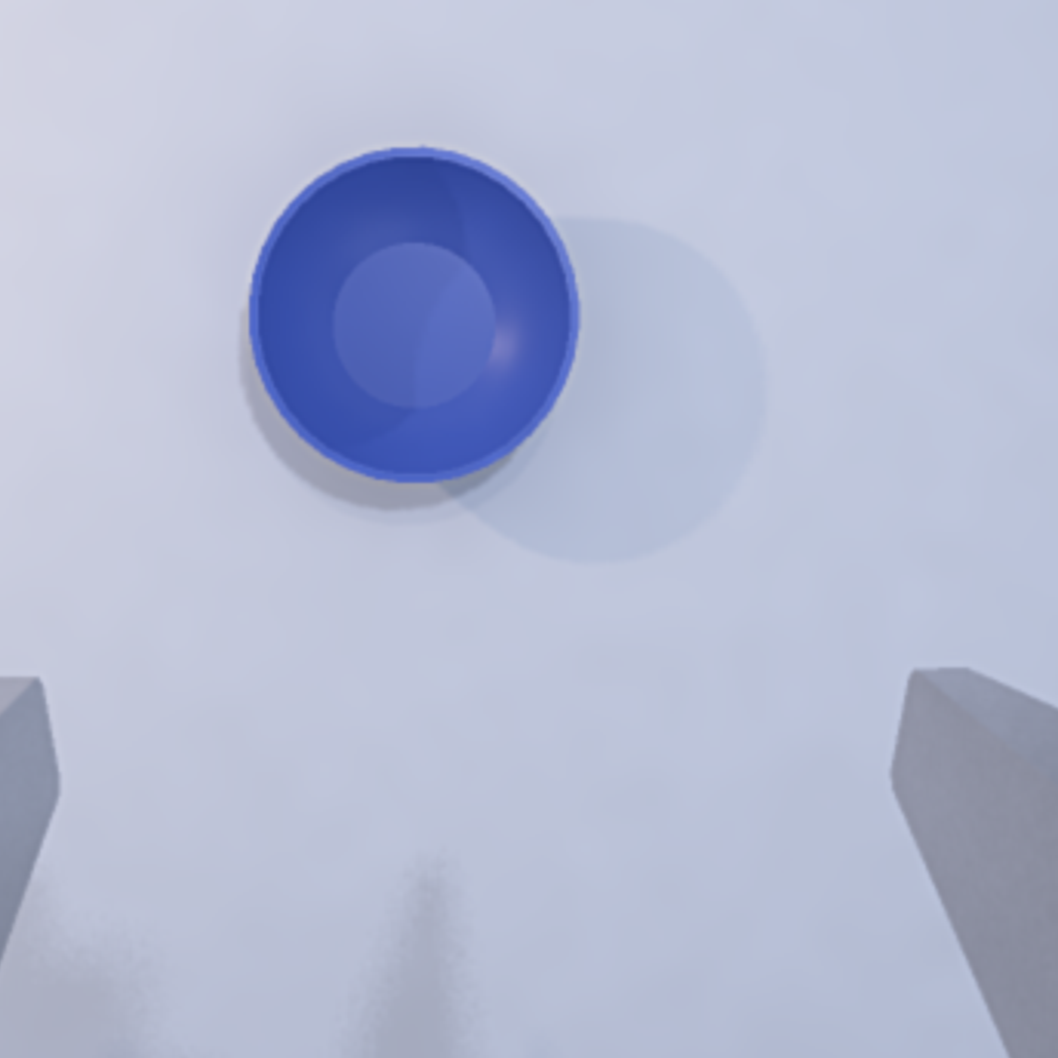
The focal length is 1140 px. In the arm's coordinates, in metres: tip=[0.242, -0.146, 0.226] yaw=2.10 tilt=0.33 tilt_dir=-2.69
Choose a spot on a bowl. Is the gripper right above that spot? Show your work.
Bowl: pixel (413, 315)
Where the gripper would land: (434, 541)
Gap right in the picture ≈ -0.006 m
Gap up in the picture ≈ 0.080 m
Picture right, in the arm's axes = (cos(yaw), sin(yaw)) = (cos(2.10), sin(2.10)) = (-0.505, 0.863)
Picture up, in the arm's axes = (-sin(yaw), cos(yaw)) = (-0.863, -0.505)
Move = gap right * picture right + gap up * picture up = -0.006 * (-0.505, 0.863) + 0.080 * (-0.863, -0.505) = (-0.066, -0.046) m
New position = tip + move = (0.242, -0.146) + (-0.066, -0.046) = (0.176, -0.192) m
Distance to move = sqrt((-0.066)^2 + (-0.046)^2) = 0.080 m
Lined up (within 0.02 m)? 0.080 >= 0.02, so no
